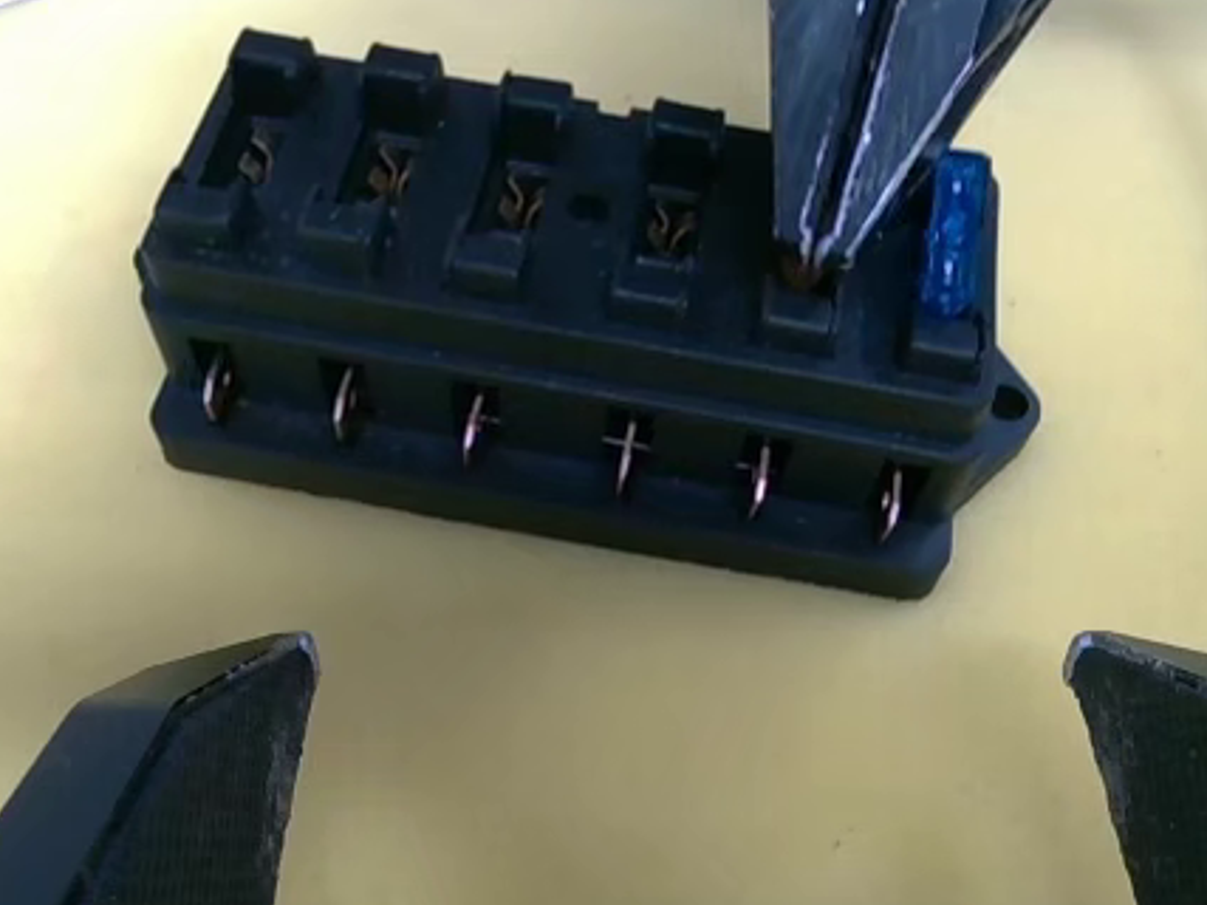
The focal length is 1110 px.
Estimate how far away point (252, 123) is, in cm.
12.5
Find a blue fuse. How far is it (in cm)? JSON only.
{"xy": [965, 173], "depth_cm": 11.3}
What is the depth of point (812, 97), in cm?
9.7
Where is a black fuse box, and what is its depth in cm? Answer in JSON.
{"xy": [507, 304], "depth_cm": 11.2}
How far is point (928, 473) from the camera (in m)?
0.114
